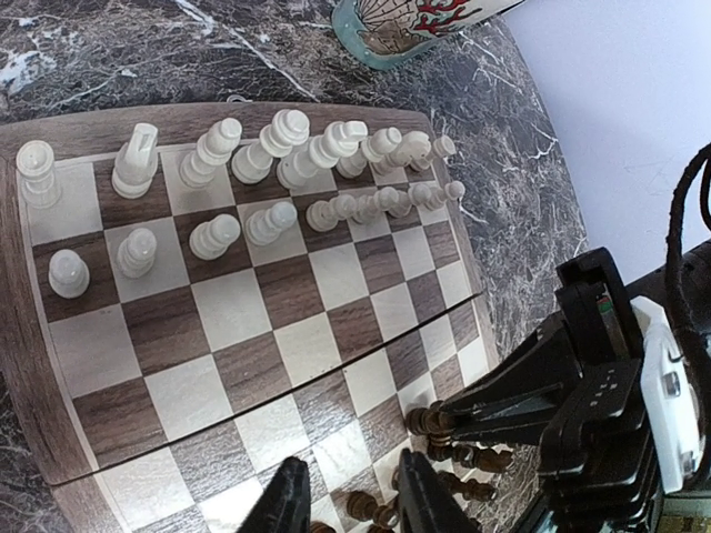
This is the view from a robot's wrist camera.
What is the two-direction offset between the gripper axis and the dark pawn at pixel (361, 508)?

0.5 cm right and 9.2 cm down should do it.

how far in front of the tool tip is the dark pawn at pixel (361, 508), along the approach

About 4.1 cm, forward only.

